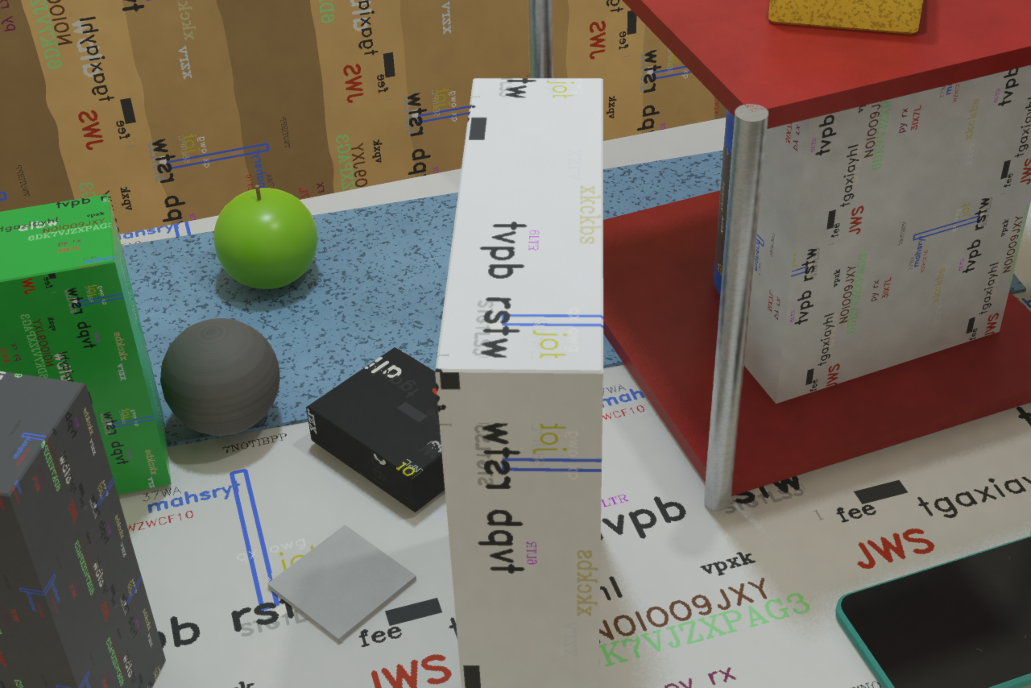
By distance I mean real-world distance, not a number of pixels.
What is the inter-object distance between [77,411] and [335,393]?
23.9 cm

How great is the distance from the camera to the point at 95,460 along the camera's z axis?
2.064 feet

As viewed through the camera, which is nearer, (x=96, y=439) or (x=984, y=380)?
(x=96, y=439)

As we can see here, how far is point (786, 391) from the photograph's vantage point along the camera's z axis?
2.752 ft

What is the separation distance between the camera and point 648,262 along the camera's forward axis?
0.947m

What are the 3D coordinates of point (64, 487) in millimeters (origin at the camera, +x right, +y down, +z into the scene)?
(-185, 59, 605)

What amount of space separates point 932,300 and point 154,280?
49.0 cm

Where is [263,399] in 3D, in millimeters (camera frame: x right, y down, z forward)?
(-141, 31, 824)

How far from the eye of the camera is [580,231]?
535 mm

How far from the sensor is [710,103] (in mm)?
1526

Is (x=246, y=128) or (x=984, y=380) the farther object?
(x=246, y=128)

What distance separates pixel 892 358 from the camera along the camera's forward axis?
859 mm

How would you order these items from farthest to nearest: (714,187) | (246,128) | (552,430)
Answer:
(246,128) → (714,187) → (552,430)

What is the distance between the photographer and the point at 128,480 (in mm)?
811

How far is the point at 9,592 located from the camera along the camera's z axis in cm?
60.5

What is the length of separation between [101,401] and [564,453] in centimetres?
35.8

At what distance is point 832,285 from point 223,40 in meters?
0.719

